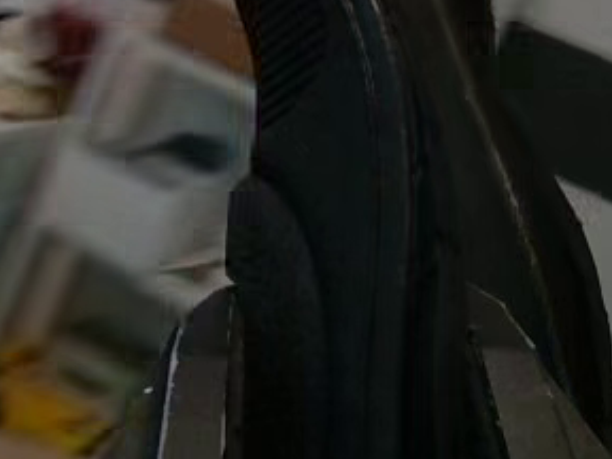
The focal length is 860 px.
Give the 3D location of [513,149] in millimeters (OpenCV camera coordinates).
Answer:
(27, -10, 113)

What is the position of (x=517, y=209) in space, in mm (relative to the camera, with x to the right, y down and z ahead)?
(26, -3, 109)

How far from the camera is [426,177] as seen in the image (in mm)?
90

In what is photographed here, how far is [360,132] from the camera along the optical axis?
94 mm

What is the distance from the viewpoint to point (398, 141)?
0.09m

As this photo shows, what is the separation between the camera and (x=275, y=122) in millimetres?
106

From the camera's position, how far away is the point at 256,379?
0.09 metres

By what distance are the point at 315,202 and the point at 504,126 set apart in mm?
34

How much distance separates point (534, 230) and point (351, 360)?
3.9 cm

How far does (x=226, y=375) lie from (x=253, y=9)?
0.179 feet

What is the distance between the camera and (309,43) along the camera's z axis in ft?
0.35

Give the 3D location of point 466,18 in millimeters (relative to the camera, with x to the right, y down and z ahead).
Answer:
(22, -30, 120)

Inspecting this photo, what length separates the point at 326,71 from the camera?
0.10m

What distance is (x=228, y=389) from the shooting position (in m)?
0.08

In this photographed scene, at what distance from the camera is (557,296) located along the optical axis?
110mm
